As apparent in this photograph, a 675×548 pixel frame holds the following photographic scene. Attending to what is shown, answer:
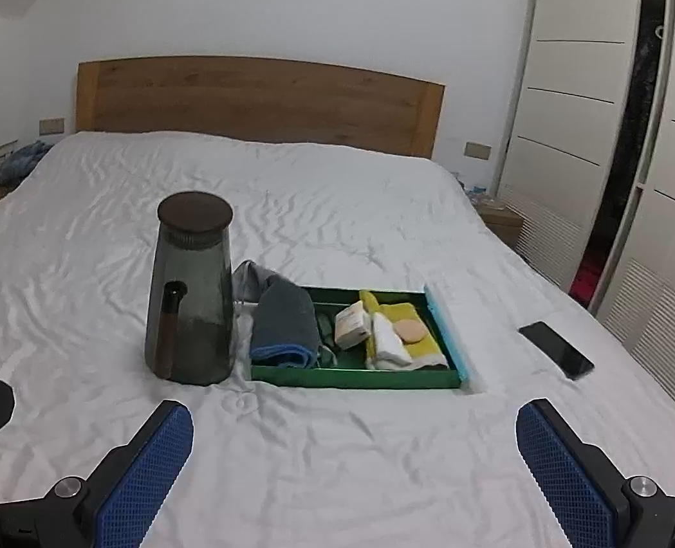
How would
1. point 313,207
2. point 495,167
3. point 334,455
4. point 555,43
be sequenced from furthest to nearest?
point 495,167 → point 555,43 → point 313,207 → point 334,455

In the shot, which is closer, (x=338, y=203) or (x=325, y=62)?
(x=338, y=203)

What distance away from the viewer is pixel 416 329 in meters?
0.636

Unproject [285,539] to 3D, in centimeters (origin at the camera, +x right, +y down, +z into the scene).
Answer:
(-5.2, 25.0, 32.1)

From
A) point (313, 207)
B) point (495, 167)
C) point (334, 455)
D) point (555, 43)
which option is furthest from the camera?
point (495, 167)

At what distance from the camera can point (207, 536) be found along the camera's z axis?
12.07 inches

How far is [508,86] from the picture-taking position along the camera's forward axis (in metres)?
2.041

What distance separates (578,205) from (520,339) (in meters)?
1.250

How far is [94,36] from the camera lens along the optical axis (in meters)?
1.560

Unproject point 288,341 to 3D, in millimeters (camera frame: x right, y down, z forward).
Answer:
(-62, 85, 509)

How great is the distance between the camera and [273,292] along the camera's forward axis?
1.948 ft

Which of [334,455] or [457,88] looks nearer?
[334,455]

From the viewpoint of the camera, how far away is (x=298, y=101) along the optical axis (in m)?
1.863

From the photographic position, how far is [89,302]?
0.602m

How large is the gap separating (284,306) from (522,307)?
1.807 feet

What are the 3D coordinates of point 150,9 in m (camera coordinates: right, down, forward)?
(-0.967, -1.351, 1.570)

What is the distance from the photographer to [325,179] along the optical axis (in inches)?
56.41

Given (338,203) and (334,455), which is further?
(338,203)

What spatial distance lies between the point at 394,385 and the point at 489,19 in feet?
7.308

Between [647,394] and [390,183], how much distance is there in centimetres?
112.5

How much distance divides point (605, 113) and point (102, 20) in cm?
249.8

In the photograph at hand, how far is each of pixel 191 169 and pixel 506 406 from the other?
1272 millimetres

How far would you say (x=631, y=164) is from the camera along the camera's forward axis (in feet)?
4.373
